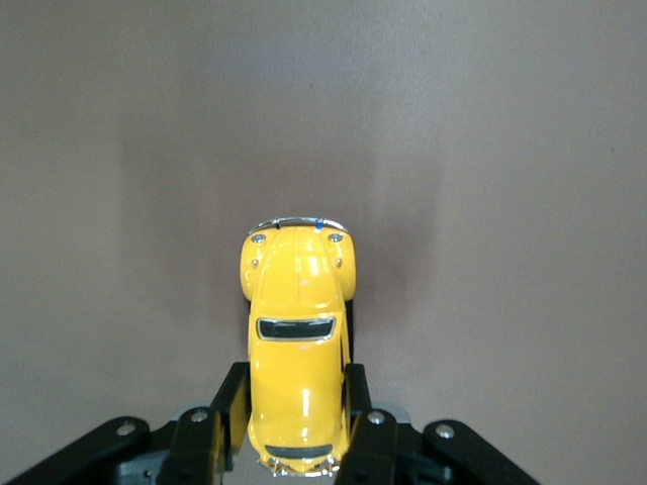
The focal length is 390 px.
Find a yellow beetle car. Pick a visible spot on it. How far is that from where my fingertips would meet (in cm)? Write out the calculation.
Where the fingertips would meet: at (300, 386), depth ≈ 16.4 cm
Yellow beetle car: at (297, 260), depth ≈ 14.6 cm
Ahead = object depth - fingertip depth = 14.6 - 16.4 = -1.8 cm
Right of the fingertips ≈ 0.0 cm
Down from the fingertips ≈ -5.4 cm
Straight-line distance = √(ahead² + right² + down²) = √((-1.8)² + 0.0² + (-5.4)²) = 5.7 cm
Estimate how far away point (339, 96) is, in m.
0.160
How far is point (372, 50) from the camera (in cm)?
15.8
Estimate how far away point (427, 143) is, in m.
0.161
